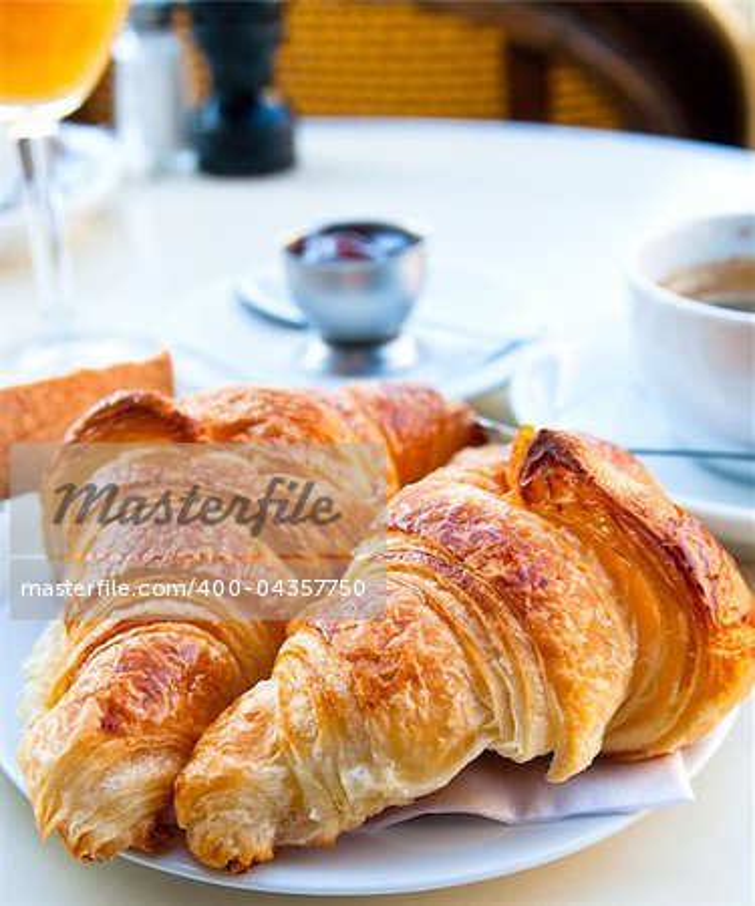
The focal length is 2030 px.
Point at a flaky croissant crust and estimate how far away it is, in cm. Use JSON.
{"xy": [202, 653], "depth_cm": 52.5}
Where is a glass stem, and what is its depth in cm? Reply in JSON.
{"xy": [47, 232], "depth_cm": 78.2}
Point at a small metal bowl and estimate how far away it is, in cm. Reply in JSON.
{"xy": [357, 288], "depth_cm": 74.1}
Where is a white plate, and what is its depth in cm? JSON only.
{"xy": [439, 327], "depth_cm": 76.8}
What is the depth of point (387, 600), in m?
0.515
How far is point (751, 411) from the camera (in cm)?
64.0
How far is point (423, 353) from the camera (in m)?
0.751
